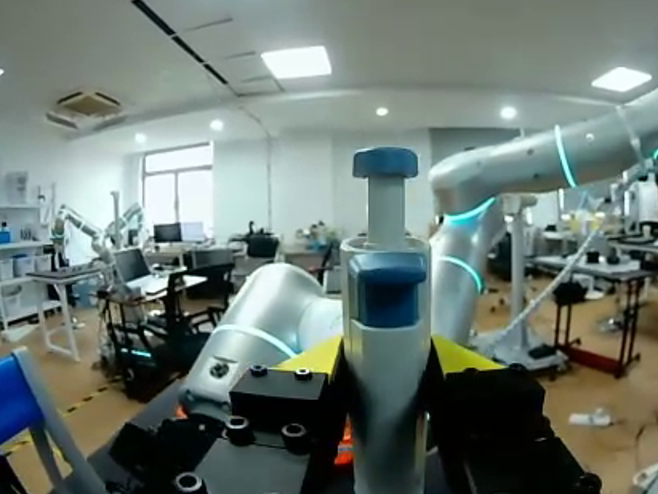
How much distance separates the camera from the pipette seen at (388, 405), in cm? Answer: ~10 cm
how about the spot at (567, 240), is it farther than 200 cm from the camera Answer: Yep
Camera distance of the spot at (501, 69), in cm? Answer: ~293 cm
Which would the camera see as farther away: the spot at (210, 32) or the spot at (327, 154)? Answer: The spot at (327, 154)
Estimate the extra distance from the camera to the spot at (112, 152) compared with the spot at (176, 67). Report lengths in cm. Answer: ~248 cm
